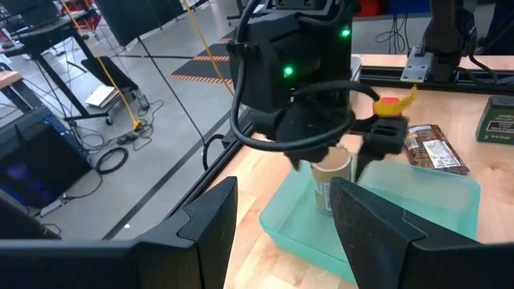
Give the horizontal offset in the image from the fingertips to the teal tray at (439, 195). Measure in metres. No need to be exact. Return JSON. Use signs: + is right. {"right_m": 0.26}
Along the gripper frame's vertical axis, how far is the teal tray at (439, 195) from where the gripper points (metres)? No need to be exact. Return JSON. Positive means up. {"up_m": -0.15}
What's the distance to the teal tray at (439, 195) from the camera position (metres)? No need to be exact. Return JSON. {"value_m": 0.39}
